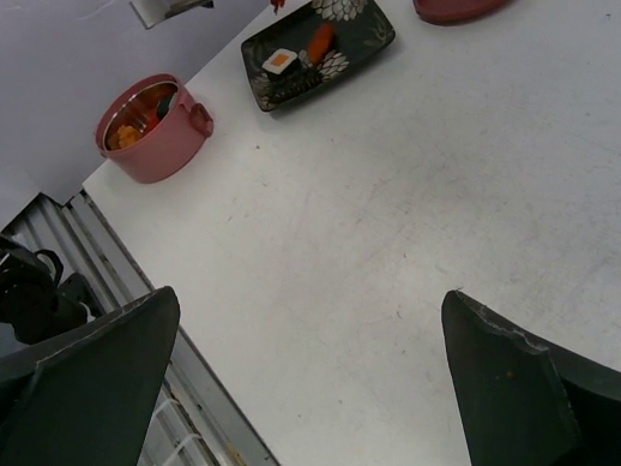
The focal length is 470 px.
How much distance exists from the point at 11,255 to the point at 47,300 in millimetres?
60

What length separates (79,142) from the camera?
0.769 m

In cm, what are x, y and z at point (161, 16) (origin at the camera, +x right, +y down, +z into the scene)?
(-13.9, -20.2, 44.7)

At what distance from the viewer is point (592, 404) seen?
66mm

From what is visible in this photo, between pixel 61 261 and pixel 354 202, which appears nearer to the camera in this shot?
pixel 354 202

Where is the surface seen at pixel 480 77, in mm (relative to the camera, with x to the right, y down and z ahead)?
(183, -167, 502)

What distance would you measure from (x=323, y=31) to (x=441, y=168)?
0.976 ft

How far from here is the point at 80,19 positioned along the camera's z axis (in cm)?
69.0

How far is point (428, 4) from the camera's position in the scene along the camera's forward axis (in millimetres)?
600

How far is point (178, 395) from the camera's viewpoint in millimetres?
465

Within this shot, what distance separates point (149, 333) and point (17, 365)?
43mm

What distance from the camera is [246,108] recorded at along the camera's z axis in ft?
2.171

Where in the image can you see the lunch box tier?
[144,160]

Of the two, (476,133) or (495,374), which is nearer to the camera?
(495,374)

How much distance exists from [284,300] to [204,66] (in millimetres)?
540

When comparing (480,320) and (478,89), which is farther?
(478,89)

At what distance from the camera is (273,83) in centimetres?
62.5

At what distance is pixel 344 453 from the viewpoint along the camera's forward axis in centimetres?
35.7
